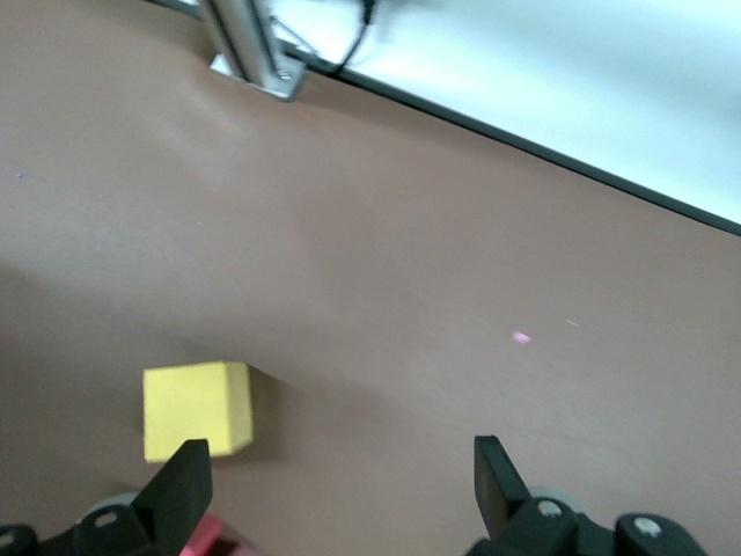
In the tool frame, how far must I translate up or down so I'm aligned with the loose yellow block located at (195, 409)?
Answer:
4.8cm down.
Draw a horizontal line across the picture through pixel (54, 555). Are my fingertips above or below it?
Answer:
Above.
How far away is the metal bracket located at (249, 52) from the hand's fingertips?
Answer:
About 32.6cm.
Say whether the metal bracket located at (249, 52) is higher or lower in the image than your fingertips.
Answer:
Higher.
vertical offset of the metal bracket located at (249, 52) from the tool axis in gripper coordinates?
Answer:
21.9cm up.
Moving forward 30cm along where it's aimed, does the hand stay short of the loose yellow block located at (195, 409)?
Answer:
No.
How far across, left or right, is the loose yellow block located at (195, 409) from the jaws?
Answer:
11.3cm left.
